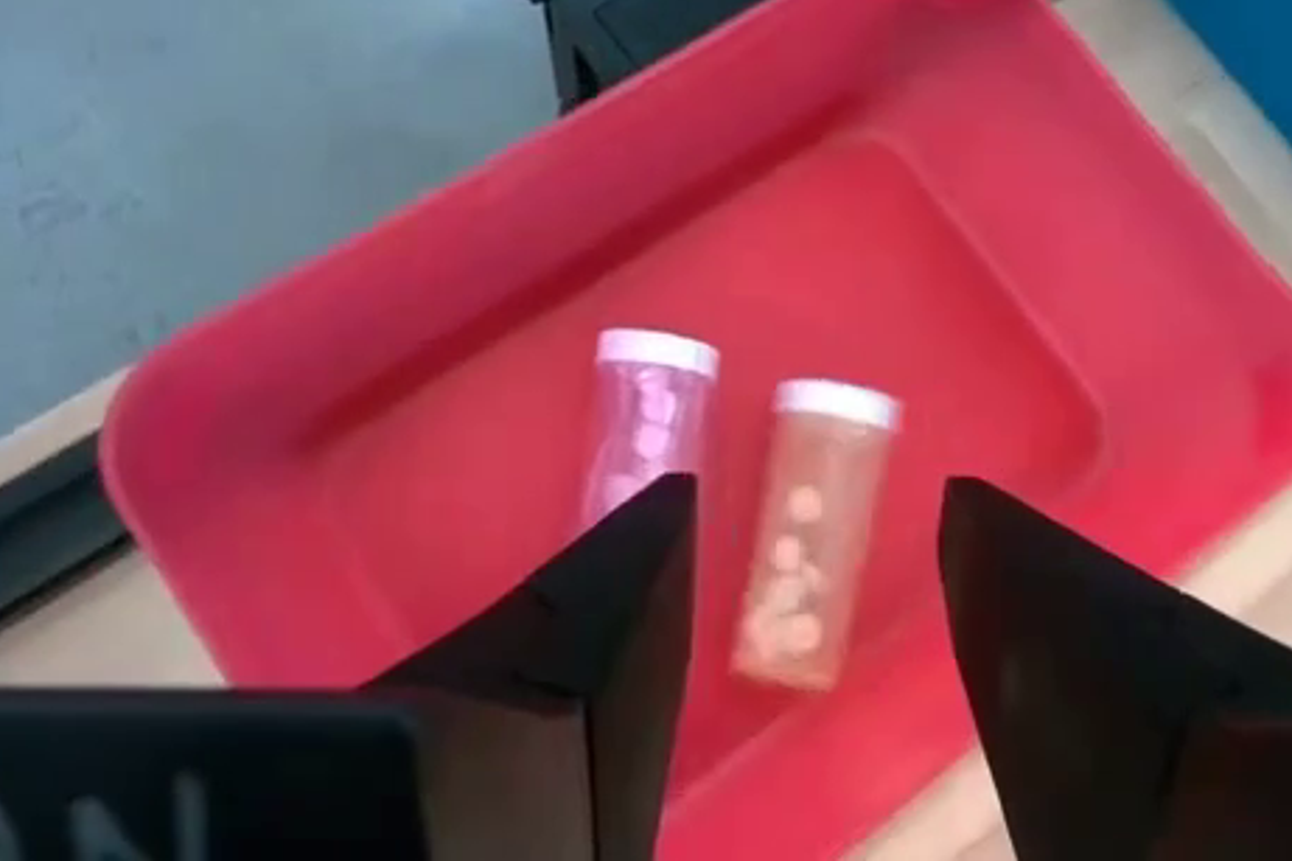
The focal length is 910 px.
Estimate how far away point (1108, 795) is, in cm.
6.7
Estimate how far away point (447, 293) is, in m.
0.173
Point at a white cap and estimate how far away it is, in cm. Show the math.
Location: (833, 399)
Endpoints: (779, 391), (897, 411)
Apparent span = sqrt((897 - 779)^2 + (411 - 391)^2) = 120 px
Real span: about 2.6 cm
Distance = focal length * real span / apparent span = 910 * 2.6 / 120 = 19.7 cm
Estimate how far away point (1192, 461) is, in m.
0.195
